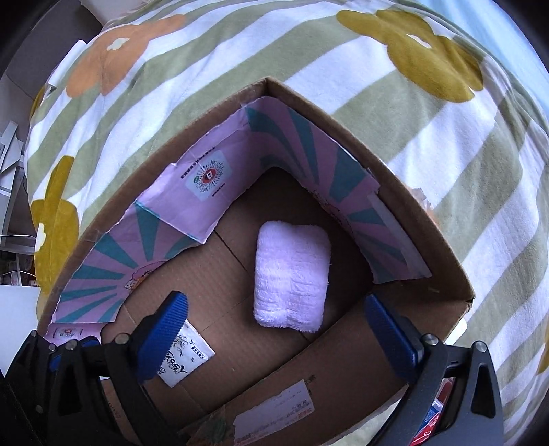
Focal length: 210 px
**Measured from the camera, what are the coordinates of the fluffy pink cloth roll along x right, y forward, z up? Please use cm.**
[1.2, 13.9, -1.5]

